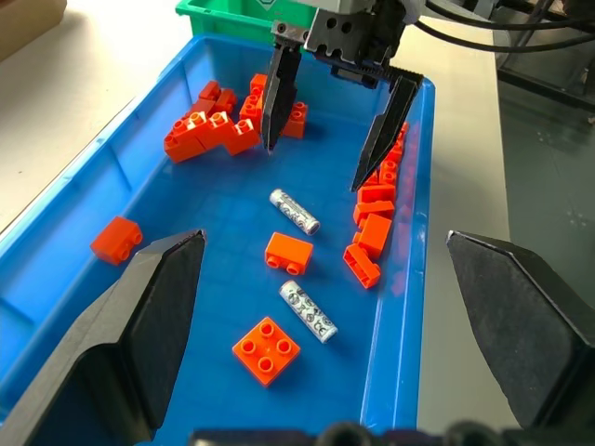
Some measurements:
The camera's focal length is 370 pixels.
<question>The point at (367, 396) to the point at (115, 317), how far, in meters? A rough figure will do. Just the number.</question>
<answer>0.19</answer>
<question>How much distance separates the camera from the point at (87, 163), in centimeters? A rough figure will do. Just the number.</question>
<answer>23</answer>
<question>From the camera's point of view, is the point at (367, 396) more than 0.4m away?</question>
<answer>No</answer>
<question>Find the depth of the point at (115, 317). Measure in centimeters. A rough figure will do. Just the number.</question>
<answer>6</answer>
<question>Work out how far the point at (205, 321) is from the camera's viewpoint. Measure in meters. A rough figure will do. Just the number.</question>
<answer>0.23</answer>
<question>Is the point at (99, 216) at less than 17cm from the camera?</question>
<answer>No</answer>
